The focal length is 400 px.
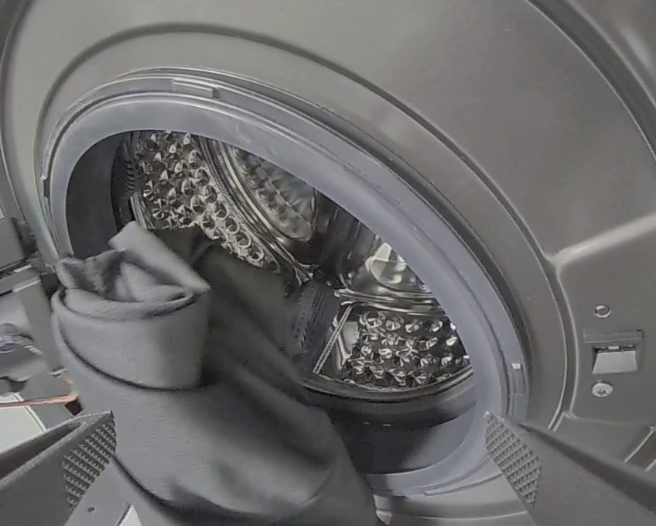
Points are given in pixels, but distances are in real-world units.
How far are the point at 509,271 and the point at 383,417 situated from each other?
239 millimetres

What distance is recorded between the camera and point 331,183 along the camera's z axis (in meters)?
0.131

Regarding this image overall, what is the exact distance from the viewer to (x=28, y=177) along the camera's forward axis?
0.787 ft

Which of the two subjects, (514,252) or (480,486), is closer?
(514,252)

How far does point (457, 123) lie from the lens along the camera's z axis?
0.107m

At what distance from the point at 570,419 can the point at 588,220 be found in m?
0.104

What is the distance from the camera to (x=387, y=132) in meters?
0.119

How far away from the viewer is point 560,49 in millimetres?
80

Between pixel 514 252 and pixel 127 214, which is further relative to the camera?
pixel 127 214

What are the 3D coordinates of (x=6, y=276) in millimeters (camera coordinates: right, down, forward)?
(-187, 13, 193)

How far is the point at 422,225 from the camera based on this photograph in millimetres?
129

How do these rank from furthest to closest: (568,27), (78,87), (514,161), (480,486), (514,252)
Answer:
(480,486)
(78,87)
(514,252)
(514,161)
(568,27)

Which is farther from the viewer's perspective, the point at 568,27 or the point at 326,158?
the point at 326,158

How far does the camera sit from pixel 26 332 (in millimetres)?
196

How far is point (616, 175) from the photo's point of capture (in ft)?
0.311

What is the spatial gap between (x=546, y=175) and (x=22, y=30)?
0.238 metres

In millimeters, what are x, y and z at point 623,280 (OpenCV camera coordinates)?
(94, 8, 113)

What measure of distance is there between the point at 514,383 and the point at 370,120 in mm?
119

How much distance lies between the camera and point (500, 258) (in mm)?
132

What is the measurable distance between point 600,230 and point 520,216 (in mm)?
25

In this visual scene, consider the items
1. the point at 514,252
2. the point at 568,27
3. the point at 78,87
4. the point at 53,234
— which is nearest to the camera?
the point at 568,27

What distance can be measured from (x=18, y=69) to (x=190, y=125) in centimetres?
13.2

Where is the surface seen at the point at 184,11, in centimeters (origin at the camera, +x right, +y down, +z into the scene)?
(-4.8, -8.5, 11.5)
